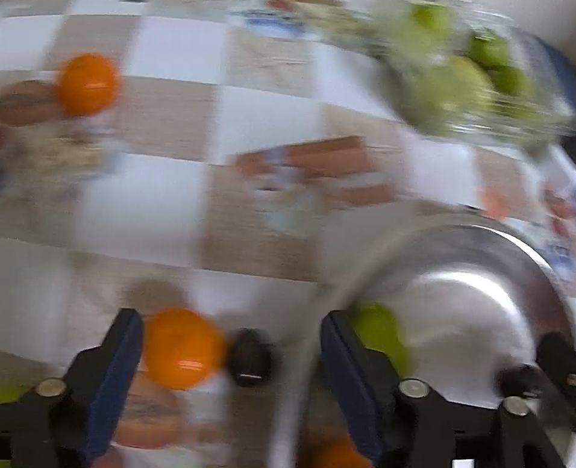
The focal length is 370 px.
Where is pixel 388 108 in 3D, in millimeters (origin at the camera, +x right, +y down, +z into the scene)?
(77, -91, 256)

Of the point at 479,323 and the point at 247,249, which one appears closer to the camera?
the point at 247,249

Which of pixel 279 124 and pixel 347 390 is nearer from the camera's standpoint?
pixel 347 390

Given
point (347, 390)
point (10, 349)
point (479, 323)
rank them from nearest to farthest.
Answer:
1. point (347, 390)
2. point (10, 349)
3. point (479, 323)

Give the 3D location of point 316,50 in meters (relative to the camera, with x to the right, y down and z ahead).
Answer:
(0.025, -0.139, 0.258)

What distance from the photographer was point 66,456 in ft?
0.179

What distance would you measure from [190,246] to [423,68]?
0.648ft

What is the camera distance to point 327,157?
0.227m

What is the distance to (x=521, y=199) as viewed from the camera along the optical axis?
0.876 ft

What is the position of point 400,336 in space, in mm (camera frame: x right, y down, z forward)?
(56, 50, 171)

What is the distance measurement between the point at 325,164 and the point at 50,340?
0.607 feet

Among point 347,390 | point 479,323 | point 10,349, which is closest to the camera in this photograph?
point 347,390

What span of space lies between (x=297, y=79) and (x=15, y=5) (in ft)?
0.843

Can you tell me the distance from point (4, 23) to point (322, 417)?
366 millimetres

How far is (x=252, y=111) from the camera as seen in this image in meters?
0.224

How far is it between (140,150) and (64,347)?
0.117m

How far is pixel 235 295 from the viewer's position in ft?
0.607

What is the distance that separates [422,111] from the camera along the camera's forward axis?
23.8 cm

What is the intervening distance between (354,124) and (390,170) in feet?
0.128

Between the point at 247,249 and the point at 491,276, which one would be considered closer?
the point at 247,249

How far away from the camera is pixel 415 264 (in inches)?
7.85

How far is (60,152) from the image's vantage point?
18.3 cm

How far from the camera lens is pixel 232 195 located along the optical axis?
0.202m
